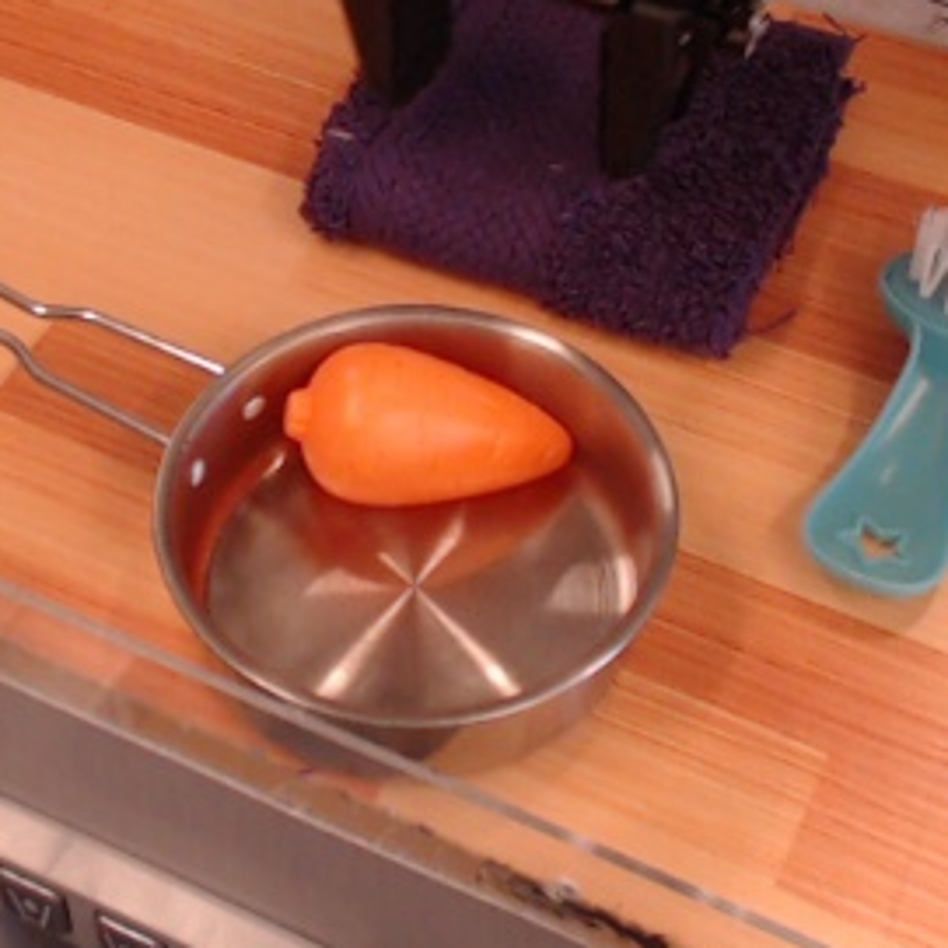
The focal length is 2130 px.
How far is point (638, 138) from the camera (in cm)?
43.6
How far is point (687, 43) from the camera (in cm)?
42.0
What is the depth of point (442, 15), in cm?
47.5
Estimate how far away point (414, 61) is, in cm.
47.0
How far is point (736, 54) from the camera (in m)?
0.420
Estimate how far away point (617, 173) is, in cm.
44.7
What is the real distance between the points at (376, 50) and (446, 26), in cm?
2.7
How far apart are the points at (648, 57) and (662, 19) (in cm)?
1.0
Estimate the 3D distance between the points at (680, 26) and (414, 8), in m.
0.070
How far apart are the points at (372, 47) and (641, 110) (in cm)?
6.3
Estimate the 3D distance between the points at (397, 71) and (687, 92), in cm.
6.3
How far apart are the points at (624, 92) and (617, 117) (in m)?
0.008
